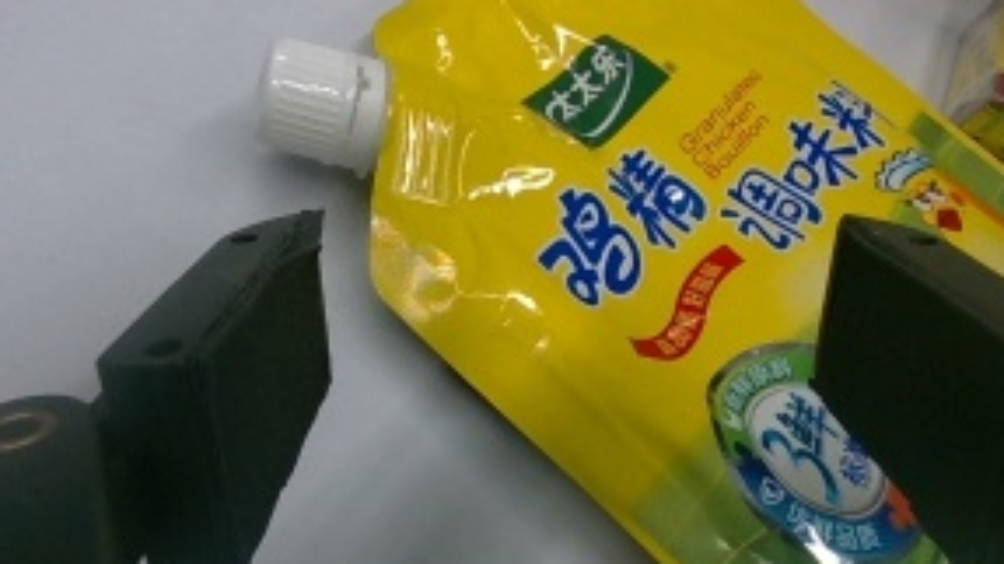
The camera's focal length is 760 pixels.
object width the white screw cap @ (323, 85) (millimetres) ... 20
